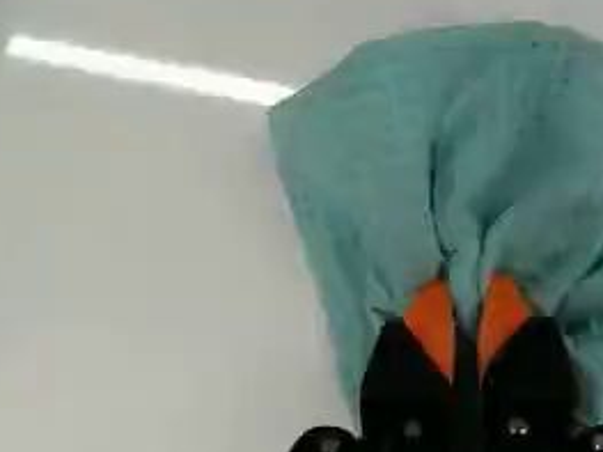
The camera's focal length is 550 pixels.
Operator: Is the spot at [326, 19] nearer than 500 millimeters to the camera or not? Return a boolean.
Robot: true
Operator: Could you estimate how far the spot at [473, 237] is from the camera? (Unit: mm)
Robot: 155 millimeters
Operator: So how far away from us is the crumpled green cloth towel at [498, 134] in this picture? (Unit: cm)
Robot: 16.4 centimeters
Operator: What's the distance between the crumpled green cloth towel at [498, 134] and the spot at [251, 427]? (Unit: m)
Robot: 0.144 meters
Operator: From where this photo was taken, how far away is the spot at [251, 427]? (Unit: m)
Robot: 0.222 meters
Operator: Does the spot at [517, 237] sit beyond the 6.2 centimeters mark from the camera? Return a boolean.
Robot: true
